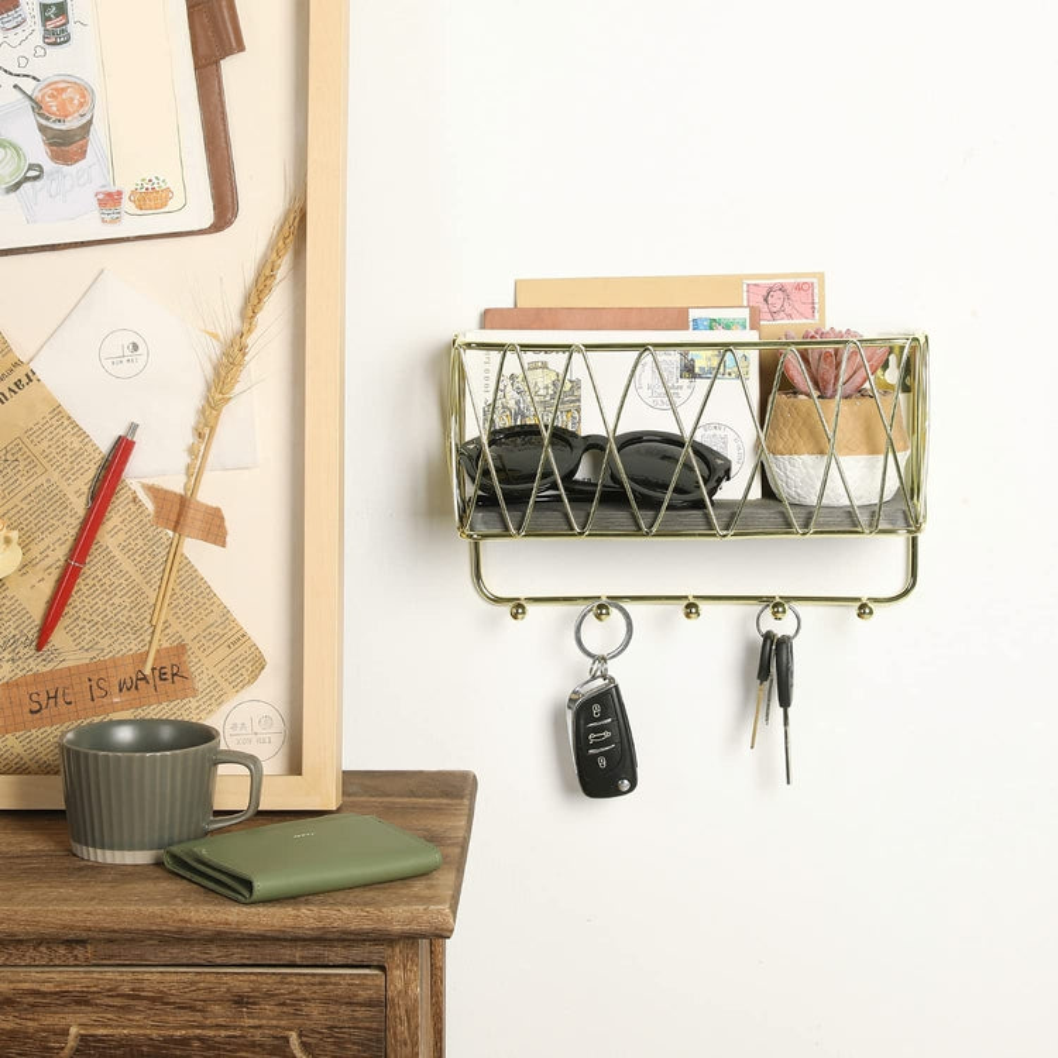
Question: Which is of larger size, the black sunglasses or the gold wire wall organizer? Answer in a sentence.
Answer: The bigger one is the gold wire wall organizer.

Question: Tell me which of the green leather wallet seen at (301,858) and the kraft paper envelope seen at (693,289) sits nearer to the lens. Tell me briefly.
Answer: The green leather wallet, by the look of it.

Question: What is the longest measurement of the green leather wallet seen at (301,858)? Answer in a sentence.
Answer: I make the green leather wallet seen at (301,858) about 135 millimeters.

